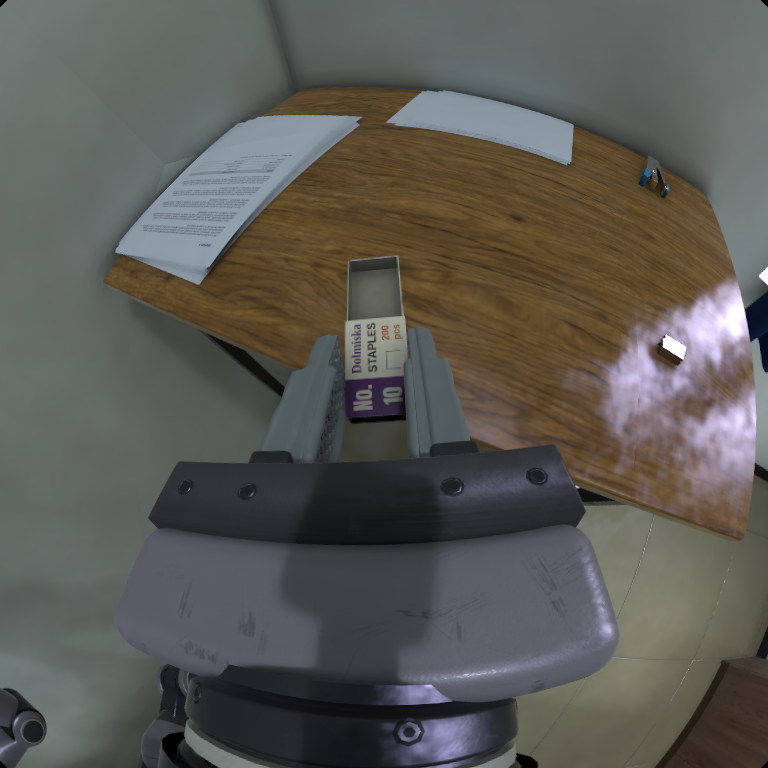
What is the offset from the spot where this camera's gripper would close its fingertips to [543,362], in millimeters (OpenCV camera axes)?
(112, -2, 48)

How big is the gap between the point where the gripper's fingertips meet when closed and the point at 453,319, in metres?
0.09

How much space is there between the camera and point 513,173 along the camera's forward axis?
27.3 centimetres

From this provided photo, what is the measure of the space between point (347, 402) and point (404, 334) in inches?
1.72

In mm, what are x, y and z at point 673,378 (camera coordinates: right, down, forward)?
(230, -4, 185)

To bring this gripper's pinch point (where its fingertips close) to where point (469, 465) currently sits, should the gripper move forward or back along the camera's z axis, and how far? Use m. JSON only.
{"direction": "back", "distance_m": 0.089}

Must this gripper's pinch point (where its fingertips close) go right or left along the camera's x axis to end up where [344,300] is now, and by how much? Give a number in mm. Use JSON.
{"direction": "left", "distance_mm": 25}

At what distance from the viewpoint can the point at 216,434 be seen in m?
0.68

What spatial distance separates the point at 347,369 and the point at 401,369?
2.6 cm

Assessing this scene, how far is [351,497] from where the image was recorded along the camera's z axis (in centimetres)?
6.1

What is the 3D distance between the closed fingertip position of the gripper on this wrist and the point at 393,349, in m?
0.01

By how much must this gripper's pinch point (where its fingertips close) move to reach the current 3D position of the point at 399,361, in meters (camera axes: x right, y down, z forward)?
(0.011, 0.002, 0.001)

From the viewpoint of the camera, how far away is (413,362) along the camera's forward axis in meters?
0.12

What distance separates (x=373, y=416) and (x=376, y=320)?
0.05 metres

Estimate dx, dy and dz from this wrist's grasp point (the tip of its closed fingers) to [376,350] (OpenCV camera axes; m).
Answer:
(0.000, -0.004, 0.004)

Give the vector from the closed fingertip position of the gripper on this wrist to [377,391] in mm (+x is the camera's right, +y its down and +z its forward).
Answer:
(1, 16, -3)

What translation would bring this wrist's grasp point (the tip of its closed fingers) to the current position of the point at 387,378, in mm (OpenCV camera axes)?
(6, 10, -2)

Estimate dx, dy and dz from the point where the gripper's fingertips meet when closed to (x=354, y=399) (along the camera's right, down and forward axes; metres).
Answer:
(-0.010, 0.020, -0.004)

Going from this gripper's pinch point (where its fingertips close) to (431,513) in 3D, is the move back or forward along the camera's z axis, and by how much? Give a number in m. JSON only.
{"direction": "back", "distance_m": 0.097}

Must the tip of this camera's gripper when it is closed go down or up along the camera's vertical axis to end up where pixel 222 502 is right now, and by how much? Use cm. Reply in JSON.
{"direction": "down", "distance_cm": 3.8}
